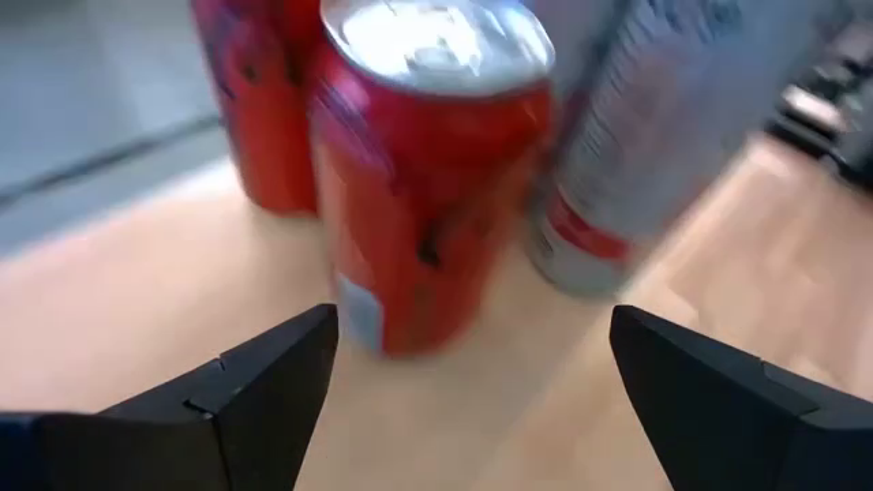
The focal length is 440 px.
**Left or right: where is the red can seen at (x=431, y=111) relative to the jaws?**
left

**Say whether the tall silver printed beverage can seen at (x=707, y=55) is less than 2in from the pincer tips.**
no

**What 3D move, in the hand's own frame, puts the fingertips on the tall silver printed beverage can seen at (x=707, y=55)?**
right by 2.6in, up by 2.6in, forward by 1.5in

